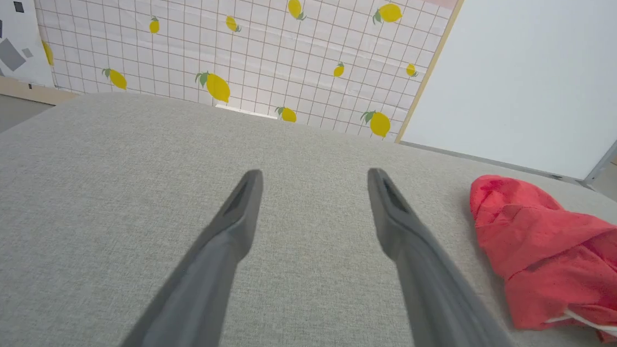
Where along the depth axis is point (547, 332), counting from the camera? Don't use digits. two hundred twenty-three millimetres
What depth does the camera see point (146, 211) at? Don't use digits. two hundred twenty-seven millimetres
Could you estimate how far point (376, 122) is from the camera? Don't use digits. nine hundred sixty-six millimetres
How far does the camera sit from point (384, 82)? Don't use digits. eight hundred eighty-three millimetres
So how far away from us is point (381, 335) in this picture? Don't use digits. one hundred ninety-three millimetres
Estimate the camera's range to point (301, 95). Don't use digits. nine hundred six millimetres
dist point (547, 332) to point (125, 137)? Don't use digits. four hundred sixty millimetres
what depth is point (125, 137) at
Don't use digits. three hundred six millimetres
